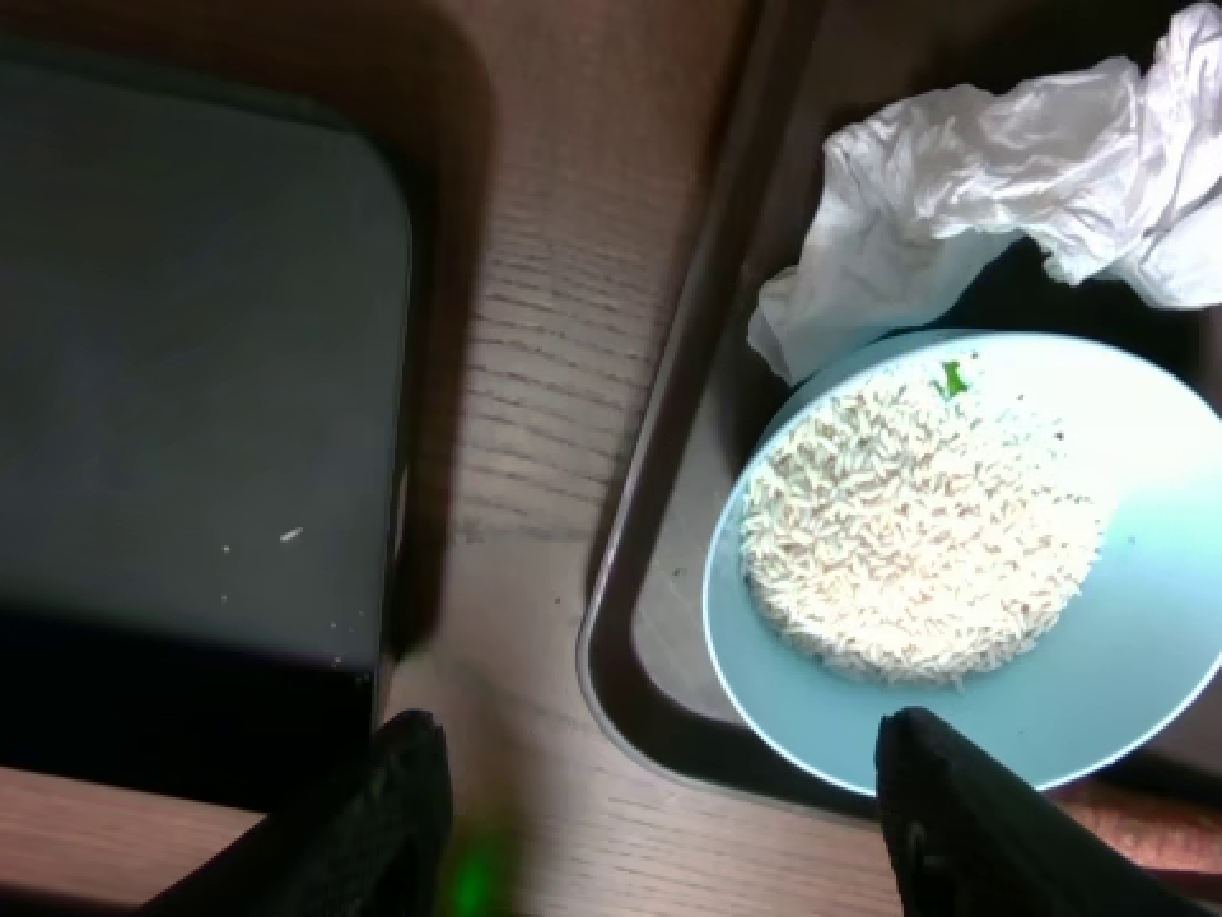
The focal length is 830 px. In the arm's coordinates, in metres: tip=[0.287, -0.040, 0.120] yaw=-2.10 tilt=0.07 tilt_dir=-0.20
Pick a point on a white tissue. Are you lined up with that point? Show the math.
White tissue: at (1116, 164)
Going straight down, the gripper lands at: (664, 405)
Offset right in the picture ≈ 0.084 m
Offset up in the picture ≈ 0.061 m
Picture right, in the arm's axes = (cos(yaw), sin(yaw)) = (cos(-2.10), sin(-2.10)) = (-0.505, -0.863)
Picture up, in the arm's axes = (-sin(yaw), cos(yaw)) = (0.863, -0.505)
Move = offset right × picture right + offset up × picture up = 0.084 × (-0.505, -0.863) + 0.061 × (0.863, -0.505) = (0.010, -0.103) m
Goal = tip + move = (0.287, -0.040) + (0.010, -0.103) = (0.297, -0.143) m
Length of the move = √(0.010² + (-0.103)²) = 0.103 m
Lined up (within 0.02 m)? 0.103 ≥ 0.02, so no
